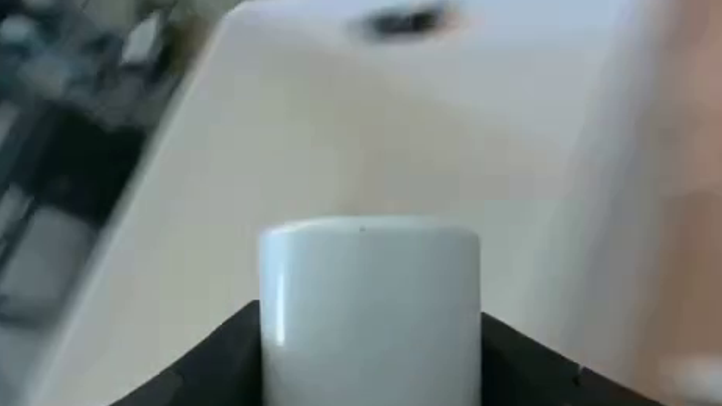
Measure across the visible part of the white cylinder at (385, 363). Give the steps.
Real size ≈ 3.6 cm
Opposite edges: (263, 363), (480, 363)
Size in the image = 480 - 263 = 217 px
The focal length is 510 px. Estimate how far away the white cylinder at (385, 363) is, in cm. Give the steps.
Distance from the camera = focal length · real size / size in the image = 510 · 3.6 / 217 = 8.5 cm
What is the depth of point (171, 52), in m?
2.778
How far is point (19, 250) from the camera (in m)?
2.606
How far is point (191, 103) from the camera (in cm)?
35.5
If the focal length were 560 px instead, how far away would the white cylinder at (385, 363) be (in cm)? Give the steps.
Distance from the camera = focal length · real size / size in the image = 560 · 3.6 / 217 = 9.3 cm
